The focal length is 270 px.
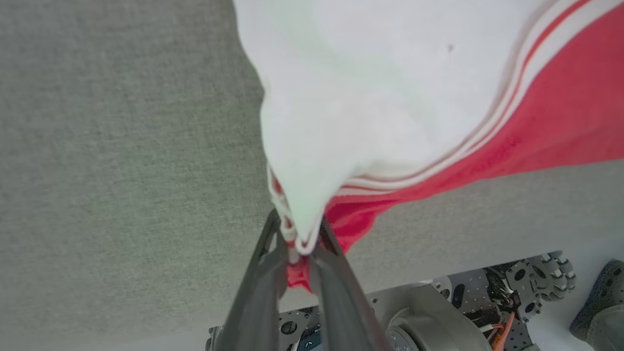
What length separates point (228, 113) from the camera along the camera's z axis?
0.378 feet

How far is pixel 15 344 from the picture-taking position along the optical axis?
151mm

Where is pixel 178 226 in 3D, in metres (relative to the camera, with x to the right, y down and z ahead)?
(-0.067, 0.026, 0.134)

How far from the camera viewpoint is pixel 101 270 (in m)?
0.140

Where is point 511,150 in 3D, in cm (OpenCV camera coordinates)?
(9.4, -1.2, 13.1)

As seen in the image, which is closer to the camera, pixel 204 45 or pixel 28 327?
pixel 204 45

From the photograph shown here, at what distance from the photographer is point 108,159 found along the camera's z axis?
11.5 centimetres

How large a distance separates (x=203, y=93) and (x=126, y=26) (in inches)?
1.45

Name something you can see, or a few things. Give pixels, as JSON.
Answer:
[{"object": "garment", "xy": [400, 93]}]

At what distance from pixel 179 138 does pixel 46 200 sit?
7.2 centimetres

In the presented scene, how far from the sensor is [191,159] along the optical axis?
121 millimetres

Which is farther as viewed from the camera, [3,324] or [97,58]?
[3,324]

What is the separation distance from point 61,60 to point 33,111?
26mm

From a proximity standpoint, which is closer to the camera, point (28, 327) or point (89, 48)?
point (89, 48)

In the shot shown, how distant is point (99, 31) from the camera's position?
98mm

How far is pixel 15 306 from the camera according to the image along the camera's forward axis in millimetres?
141

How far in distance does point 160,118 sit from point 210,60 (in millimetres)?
32

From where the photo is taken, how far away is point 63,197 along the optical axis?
0.392 ft
